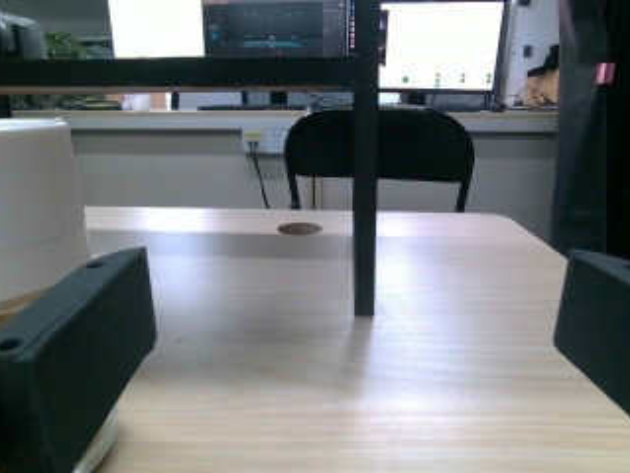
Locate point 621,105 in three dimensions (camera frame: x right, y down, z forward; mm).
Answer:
(818, -350, 1138)

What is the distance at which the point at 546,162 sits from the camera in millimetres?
1408

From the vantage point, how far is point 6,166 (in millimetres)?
112

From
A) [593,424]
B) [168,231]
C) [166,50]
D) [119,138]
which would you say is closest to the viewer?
[593,424]

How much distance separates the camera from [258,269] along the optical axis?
0.360m

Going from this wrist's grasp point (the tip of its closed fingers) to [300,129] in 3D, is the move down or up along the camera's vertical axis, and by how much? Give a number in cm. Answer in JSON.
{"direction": "up", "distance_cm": 24.1}

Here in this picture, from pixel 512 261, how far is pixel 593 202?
3.340 feet

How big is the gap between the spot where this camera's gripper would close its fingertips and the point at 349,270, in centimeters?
23.9

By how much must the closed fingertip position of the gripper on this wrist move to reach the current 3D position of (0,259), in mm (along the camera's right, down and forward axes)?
(-92, 0, 0)

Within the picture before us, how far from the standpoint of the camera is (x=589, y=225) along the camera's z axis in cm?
120.3

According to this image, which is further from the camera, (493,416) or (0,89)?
(0,89)

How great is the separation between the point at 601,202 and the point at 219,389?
1301 millimetres

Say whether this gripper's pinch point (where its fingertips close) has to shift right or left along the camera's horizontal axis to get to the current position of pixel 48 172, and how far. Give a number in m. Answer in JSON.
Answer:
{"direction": "left", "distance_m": 0.085}

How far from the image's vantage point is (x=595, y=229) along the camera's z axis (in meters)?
1.198

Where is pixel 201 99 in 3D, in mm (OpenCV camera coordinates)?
(-603, -729, 2276)

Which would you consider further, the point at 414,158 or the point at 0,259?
the point at 414,158

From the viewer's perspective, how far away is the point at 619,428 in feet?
0.563

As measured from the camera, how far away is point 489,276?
0.336m

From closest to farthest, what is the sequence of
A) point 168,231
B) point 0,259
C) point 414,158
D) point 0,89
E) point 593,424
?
1. point 0,259
2. point 593,424
3. point 0,89
4. point 168,231
5. point 414,158

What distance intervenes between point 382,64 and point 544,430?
5.882 ft

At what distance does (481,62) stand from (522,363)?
1.761 meters

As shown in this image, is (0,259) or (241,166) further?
(241,166)

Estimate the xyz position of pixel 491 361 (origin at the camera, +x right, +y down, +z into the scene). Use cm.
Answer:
(9.0, 6.4, 21.9)

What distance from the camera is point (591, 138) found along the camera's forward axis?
116.9 cm

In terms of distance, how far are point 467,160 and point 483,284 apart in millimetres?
698

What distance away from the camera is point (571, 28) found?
3.877ft

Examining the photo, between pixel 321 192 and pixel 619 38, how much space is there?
927 mm
